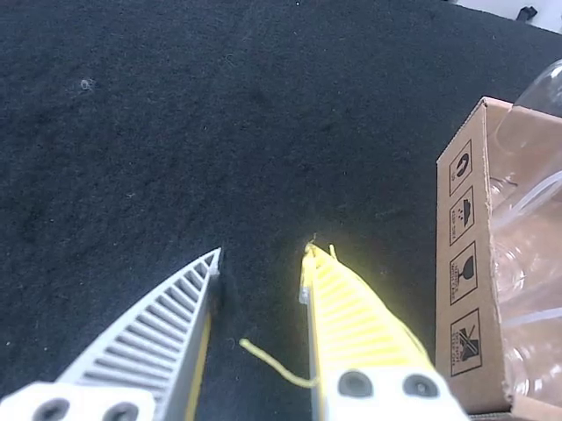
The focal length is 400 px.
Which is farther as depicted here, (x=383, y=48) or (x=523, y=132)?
(x=383, y=48)

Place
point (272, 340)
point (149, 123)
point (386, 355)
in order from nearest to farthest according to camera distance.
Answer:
point (386, 355) < point (272, 340) < point (149, 123)

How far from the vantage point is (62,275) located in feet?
0.551

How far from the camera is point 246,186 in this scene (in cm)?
20.3

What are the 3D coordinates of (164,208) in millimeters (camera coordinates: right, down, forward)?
(-55, -2, 192)

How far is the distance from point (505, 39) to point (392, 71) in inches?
4.34

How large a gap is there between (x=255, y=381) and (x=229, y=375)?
0.033 ft

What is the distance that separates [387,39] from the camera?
294mm

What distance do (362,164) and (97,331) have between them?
15.0cm

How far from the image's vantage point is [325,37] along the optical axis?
0.955ft

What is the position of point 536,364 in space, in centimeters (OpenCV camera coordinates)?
(10.7, 6.3, 16.4)

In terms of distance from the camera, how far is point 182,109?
0.234 meters

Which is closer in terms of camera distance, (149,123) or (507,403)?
(507,403)

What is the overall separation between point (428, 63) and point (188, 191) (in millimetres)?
195

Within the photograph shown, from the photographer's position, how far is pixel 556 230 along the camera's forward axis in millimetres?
210

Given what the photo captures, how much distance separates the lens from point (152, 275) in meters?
0.171

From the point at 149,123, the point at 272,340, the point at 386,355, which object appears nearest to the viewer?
the point at 386,355

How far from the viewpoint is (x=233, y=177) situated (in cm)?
20.6

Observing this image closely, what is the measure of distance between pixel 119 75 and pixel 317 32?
14.4cm

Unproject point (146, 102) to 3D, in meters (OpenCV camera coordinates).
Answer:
(-0.079, -0.065, 0.235)

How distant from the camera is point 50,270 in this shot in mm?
169

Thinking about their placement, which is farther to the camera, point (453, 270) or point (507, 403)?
point (453, 270)

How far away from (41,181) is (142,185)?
0.048 metres
